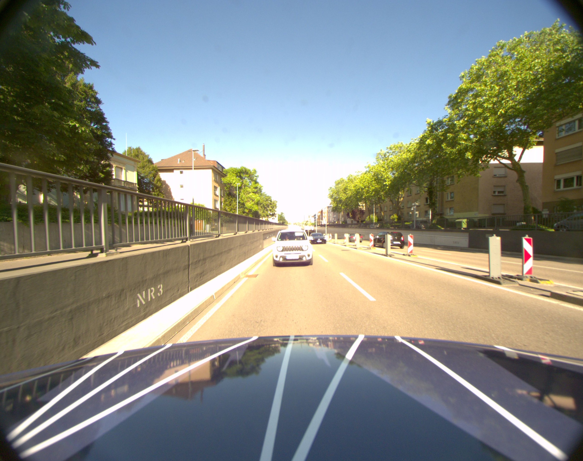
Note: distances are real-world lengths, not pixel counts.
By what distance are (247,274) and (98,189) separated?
63.4ft

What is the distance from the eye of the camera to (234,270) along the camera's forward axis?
824 cm

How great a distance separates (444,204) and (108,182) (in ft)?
160

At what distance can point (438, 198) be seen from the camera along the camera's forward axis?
39068mm

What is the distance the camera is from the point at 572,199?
772 inches

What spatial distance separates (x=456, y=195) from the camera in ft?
115

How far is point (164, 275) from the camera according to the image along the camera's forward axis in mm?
3869

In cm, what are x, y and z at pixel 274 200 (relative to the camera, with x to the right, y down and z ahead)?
(-628, -1116, 7163)

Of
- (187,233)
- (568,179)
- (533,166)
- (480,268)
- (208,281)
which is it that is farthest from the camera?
(533,166)

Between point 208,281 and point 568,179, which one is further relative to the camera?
point 568,179

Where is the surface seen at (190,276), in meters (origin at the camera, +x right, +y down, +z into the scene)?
(-2.42, 1.04, 4.84)

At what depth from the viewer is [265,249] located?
17.7 meters

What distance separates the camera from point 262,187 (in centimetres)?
4739

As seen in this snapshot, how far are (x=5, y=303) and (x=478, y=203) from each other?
42.4 m

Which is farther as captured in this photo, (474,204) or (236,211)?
(236,211)

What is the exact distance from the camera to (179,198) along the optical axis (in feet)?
134

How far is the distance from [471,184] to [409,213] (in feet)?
58.9

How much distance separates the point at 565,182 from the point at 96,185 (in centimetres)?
4547

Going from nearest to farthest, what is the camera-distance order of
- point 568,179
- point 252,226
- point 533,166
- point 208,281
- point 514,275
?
point 208,281, point 514,275, point 252,226, point 568,179, point 533,166

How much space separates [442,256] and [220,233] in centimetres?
1301

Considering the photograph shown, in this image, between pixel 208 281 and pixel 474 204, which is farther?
pixel 474 204

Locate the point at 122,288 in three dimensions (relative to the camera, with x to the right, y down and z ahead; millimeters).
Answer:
(-2407, 785, 2903)

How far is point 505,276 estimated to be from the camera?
6766 millimetres
